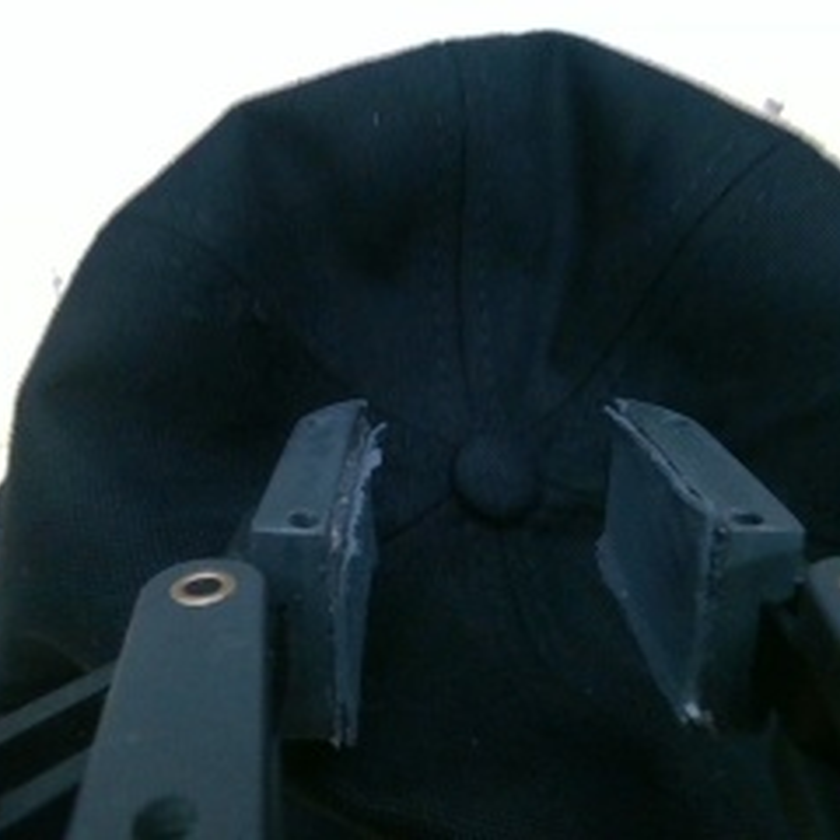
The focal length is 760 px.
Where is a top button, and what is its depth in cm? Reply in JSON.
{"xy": [495, 460], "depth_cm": 14.1}
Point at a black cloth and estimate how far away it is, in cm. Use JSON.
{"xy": [484, 236], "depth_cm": 13.1}
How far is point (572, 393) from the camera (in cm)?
13.9
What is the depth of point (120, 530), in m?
0.094
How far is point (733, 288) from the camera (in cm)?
11.3
